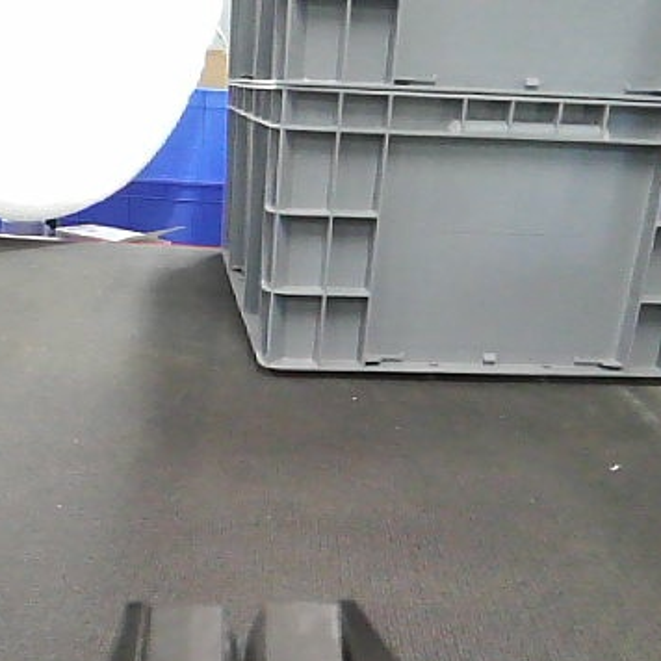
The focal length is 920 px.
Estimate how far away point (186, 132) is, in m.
1.567
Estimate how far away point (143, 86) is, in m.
1.288
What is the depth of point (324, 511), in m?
0.553
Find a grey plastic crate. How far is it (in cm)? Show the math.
Pixel: (502, 186)
Edges: (489, 372), (500, 99)
Apparent size = √((500 − 489)² + (372 − 99)²) = 273 px
Physical size ≈ 22.1 cm
Distance = focal length × physical size / apparent size = 920 × 22.1 / 273 = 74.5 cm
